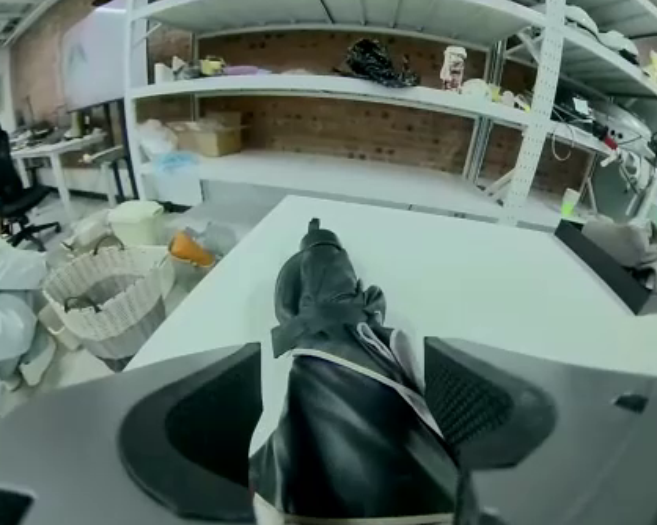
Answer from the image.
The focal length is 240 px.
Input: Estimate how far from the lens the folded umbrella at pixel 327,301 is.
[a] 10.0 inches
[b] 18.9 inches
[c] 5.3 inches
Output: [c]
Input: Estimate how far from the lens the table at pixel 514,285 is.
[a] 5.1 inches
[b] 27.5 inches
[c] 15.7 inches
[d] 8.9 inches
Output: [d]
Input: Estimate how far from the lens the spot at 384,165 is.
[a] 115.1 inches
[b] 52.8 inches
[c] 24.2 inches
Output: [b]
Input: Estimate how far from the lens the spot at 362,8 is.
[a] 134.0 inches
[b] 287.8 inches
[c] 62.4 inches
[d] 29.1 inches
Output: [d]
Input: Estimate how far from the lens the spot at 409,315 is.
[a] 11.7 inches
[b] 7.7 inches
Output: [b]
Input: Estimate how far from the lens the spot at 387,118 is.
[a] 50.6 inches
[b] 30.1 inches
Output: [a]
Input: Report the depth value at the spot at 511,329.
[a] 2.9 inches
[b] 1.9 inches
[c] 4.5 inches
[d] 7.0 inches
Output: [d]
